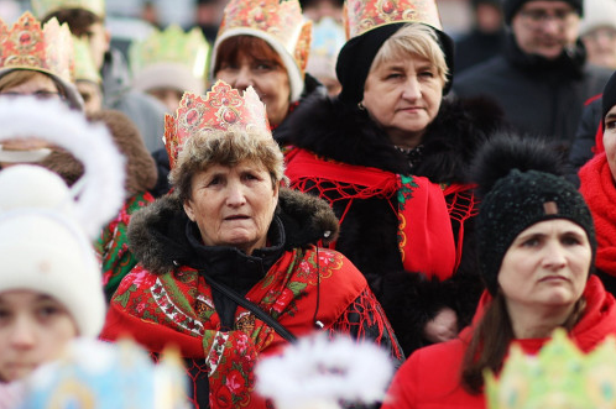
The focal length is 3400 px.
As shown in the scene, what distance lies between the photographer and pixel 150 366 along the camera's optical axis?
6.62 meters

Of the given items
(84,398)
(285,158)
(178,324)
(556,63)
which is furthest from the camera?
(556,63)

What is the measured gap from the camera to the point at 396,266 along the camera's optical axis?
35.4 feet

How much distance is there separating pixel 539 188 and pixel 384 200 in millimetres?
2350

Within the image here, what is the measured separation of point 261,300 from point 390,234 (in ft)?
4.05

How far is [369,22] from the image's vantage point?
11.8 meters

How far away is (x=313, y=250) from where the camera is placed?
32.5ft

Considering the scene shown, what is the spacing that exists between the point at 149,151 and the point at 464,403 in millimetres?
4791

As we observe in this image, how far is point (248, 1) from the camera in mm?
13302

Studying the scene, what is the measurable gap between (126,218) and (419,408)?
325 cm

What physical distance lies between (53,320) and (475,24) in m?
15.9

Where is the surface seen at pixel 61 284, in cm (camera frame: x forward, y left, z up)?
(730, 53, -17)

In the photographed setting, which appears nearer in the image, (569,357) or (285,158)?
(569,357)

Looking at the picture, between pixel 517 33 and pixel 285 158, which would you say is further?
pixel 517 33

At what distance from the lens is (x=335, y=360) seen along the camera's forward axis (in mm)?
7325

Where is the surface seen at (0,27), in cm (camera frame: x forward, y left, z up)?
(1286, 116, 67)

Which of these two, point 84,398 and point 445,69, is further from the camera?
point 445,69

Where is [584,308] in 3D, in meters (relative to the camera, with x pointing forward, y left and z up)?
(8.54, -0.69, -0.26)

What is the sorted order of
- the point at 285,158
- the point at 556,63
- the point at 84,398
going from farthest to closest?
the point at 556,63 > the point at 285,158 > the point at 84,398

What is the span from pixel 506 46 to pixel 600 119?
9.95ft

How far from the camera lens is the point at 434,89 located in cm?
1137

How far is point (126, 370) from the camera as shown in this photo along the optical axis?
6399mm

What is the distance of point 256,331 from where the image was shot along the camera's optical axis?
31.2ft
